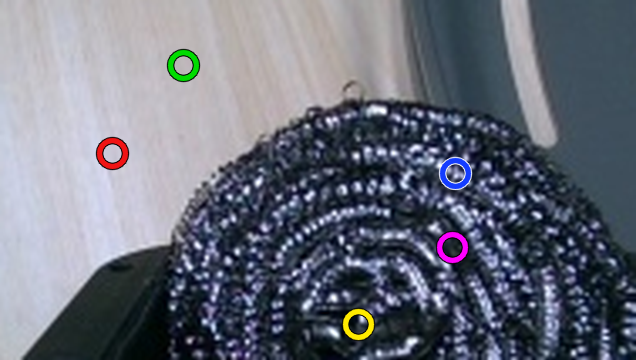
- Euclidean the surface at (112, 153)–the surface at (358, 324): 6.0 inches.
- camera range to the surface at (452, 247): 2.7 inches.
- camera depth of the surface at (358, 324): 2.7 inches.
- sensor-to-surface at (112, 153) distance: 8.1 inches.
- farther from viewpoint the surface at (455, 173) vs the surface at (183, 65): The surface at (183, 65).
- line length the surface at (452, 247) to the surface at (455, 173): 0.3 inches.
